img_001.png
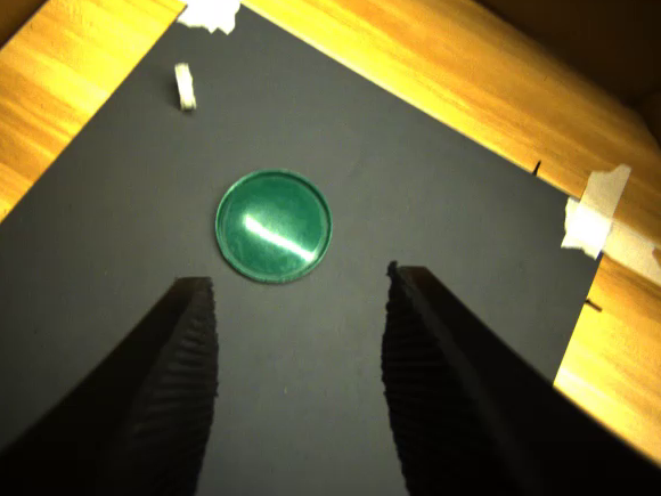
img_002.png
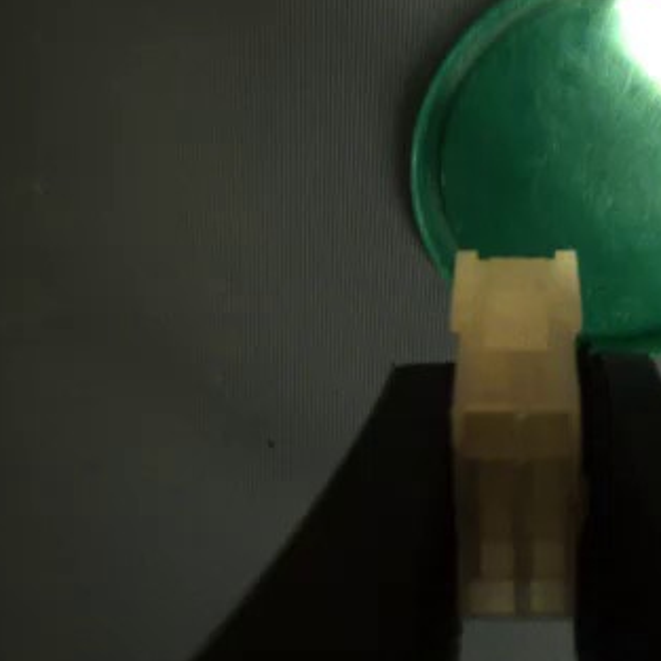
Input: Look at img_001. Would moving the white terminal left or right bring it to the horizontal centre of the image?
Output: right
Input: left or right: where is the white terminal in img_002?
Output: right
